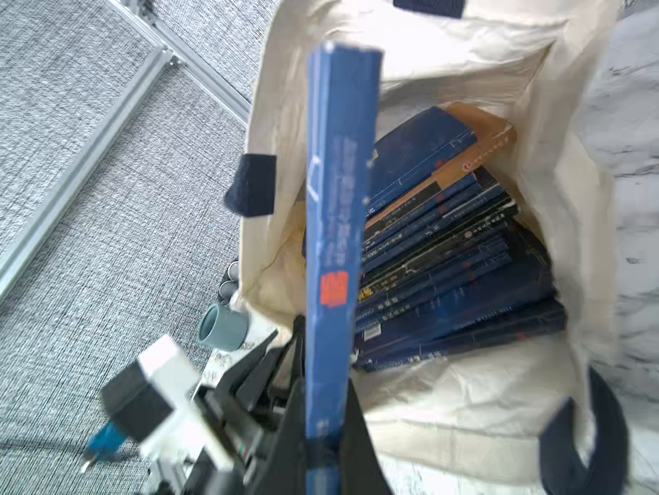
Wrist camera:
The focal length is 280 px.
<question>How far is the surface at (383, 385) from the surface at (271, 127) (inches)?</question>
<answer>Around 10 inches.</answer>
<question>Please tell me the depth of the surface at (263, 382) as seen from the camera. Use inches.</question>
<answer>Its depth is about 9 inches.</answer>
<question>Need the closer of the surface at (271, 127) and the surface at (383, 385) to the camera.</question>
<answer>The surface at (271, 127), it seems.</answer>
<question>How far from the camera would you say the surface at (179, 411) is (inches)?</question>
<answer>It's 7 inches away.</answer>
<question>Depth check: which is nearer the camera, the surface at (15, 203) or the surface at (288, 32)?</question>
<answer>The surface at (288, 32) is closer.</answer>
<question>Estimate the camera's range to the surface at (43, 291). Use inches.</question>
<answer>The camera is 20 inches from the surface at (43, 291).</answer>
